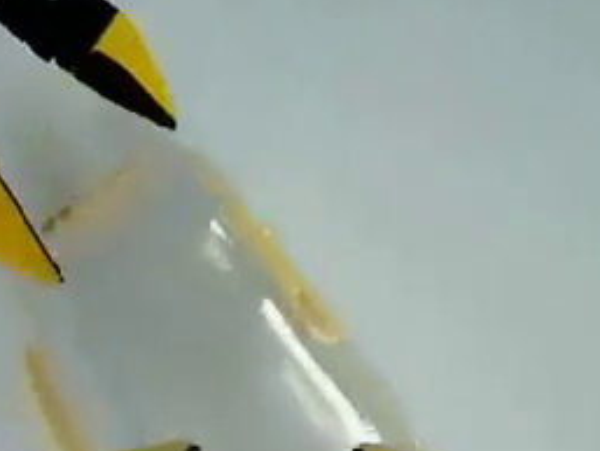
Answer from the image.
[request] How far off is pixel (475,92) from whoever took this picture? [inches] Use a full sentence.
[reply] The camera sees pixel (475,92) at a depth of 11.7 inches.
[request] Tell me the distance between the camera and pixel (358,297). [inches] Use a full sentence.
[reply] The depth at pixel (358,297) is 9.7 inches.
[request] how far is pixel (339,344) from pixel (281,54) in real life
[inches] Use a full sentence.
[reply] The vector from pixel (281,54) to pixel (339,344) has a length of 8.3 inches.
